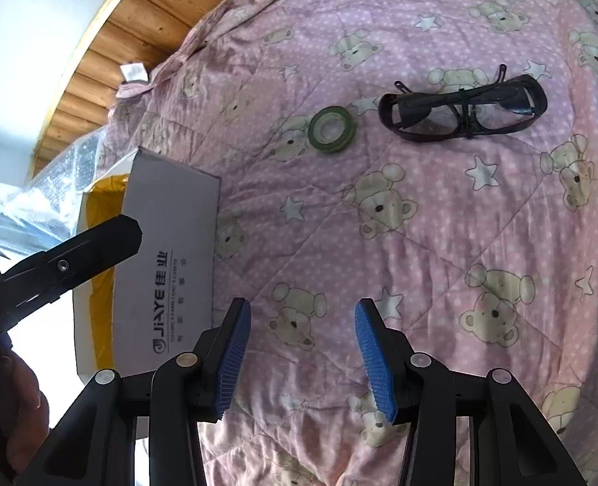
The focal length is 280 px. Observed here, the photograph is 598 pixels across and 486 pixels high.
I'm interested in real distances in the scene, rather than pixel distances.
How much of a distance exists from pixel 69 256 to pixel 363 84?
282 mm

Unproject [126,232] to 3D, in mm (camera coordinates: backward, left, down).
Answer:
(-108, 75, -4)

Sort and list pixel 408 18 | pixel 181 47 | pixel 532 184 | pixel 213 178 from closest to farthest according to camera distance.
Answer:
pixel 532 184
pixel 408 18
pixel 213 178
pixel 181 47

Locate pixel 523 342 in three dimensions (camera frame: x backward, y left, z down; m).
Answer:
(-0.150, -0.163, 0.075)

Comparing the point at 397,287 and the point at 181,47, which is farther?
the point at 181,47

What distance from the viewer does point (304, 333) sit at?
0.823 ft

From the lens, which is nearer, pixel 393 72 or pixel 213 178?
pixel 393 72

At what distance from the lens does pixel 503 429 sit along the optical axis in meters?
0.046

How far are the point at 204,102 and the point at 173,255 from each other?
0.267 metres

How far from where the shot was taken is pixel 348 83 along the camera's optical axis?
0.261 m

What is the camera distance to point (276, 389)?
25.6 centimetres

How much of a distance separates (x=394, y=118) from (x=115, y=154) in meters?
0.609

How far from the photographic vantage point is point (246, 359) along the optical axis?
0.283 metres

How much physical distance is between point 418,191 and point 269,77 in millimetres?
250

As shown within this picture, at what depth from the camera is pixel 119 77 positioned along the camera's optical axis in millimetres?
476

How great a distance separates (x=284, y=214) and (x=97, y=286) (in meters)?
0.346

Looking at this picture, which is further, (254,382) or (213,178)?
(213,178)

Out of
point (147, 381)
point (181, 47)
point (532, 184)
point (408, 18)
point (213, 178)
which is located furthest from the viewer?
point (181, 47)

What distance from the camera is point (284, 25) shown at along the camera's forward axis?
12.34 inches

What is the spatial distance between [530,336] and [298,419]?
0.216 m

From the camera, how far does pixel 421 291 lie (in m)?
0.200

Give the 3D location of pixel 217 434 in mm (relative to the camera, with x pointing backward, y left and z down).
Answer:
(-291, 103, 244)

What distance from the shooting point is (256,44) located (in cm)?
33.9
